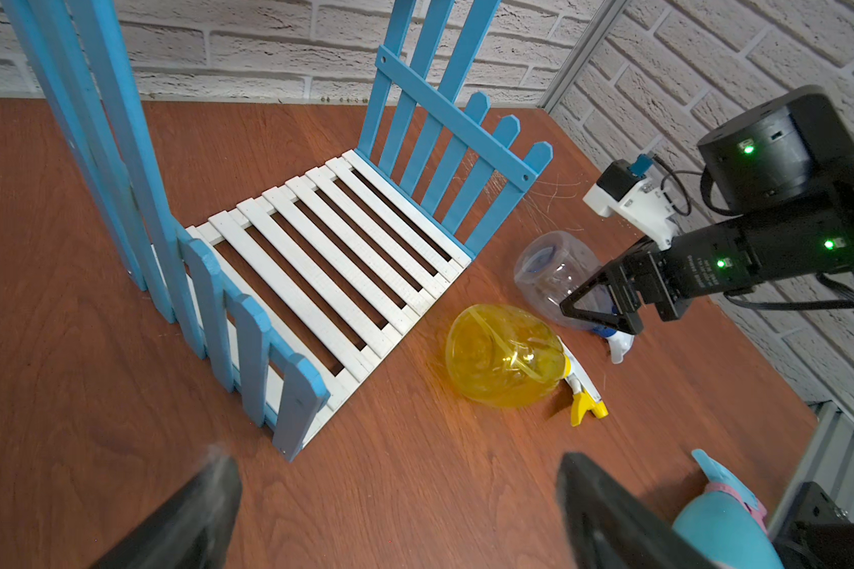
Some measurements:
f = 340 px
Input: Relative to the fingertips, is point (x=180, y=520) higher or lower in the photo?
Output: Lower.
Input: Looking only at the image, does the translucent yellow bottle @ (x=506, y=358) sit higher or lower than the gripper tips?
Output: Higher.
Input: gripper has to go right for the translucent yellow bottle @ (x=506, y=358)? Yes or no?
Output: Yes.
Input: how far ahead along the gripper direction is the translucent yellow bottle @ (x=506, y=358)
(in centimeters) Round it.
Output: ~17 centimeters.
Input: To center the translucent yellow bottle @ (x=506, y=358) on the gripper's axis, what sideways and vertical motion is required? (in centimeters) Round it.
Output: 9 centimeters to the right, then 10 centimeters down.
